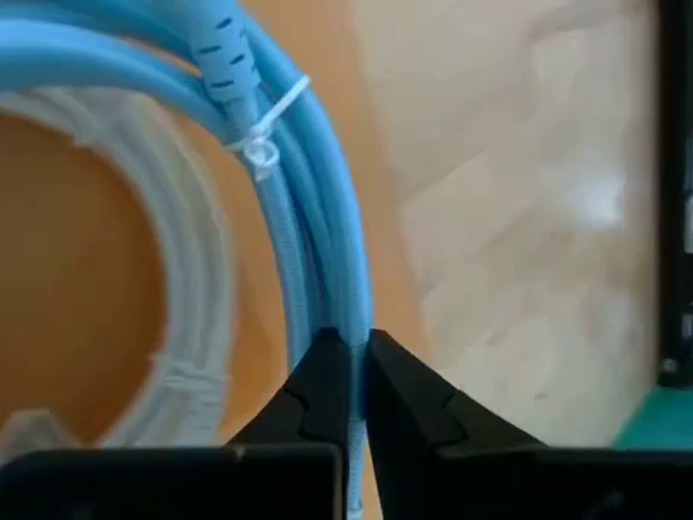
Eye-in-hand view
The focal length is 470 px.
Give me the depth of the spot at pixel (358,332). It's 9.4 centimeters away.
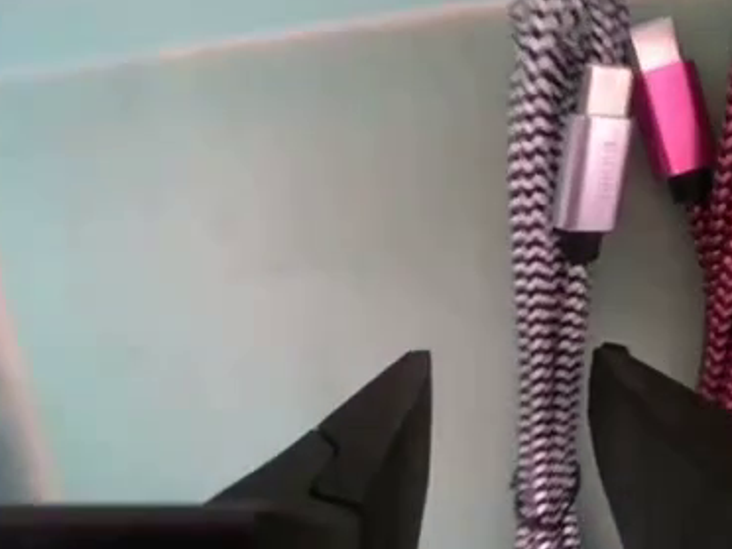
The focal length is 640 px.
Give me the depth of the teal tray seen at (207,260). It's 16.6 centimeters away.
